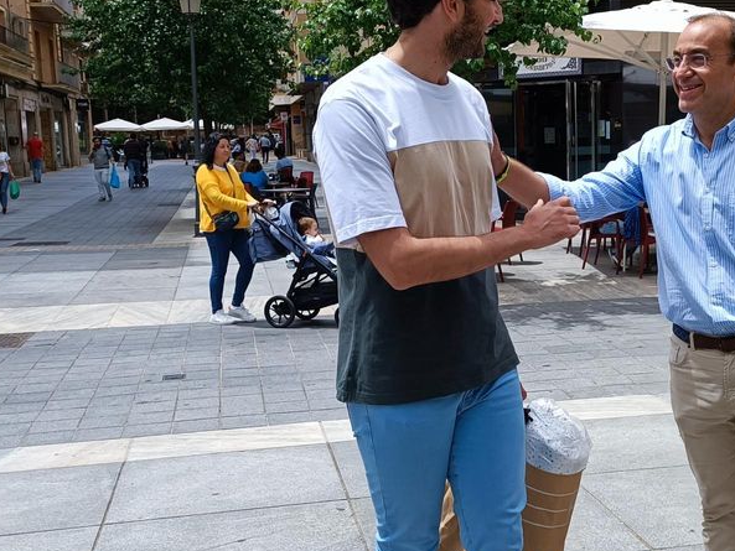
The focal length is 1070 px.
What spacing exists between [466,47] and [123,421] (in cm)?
466

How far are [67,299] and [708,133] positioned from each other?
9.87m

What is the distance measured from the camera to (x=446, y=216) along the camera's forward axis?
2.31m

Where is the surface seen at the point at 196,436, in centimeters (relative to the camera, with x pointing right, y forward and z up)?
(-92, 602, -88)

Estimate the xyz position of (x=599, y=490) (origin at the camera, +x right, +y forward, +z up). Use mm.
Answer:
(1018, 4640, -952)

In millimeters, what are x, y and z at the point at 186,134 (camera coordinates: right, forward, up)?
(-10205, 63718, 8081)

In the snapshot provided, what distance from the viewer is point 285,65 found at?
24.6m

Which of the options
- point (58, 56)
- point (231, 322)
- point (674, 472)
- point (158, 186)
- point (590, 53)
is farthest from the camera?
point (58, 56)

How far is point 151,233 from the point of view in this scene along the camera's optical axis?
20.0 metres

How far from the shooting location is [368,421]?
2388 millimetres

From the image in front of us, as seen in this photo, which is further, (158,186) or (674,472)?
(158,186)

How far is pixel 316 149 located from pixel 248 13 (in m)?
20.8

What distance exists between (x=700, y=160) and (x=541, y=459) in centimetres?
91

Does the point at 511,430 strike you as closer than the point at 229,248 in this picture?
Yes

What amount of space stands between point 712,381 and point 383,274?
3.45 ft

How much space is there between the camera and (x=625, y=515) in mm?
4307

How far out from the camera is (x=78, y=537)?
447cm

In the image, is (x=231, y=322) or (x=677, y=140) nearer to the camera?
(x=677, y=140)

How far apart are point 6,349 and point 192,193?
23994mm

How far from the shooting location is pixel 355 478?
5020 mm

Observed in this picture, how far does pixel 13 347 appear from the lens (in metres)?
9.16

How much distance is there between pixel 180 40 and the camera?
863 inches

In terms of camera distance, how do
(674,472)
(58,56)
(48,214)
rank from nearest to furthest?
(674,472)
(48,214)
(58,56)
